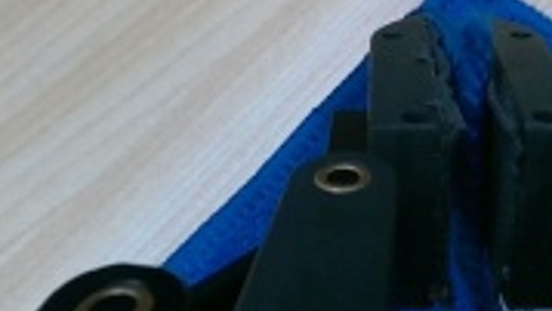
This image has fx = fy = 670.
[request] Is it pixel (488,170) or pixel (359,294) that's closer to the camera?
[reply] Pixel (359,294)
[request] Is it pixel (448,7) or pixel (414,63) that's closer to the camera?
[reply] Pixel (414,63)
[request] Is it pixel (279,217) or pixel (13,177) that's closer to the camera?
[reply] Pixel (279,217)
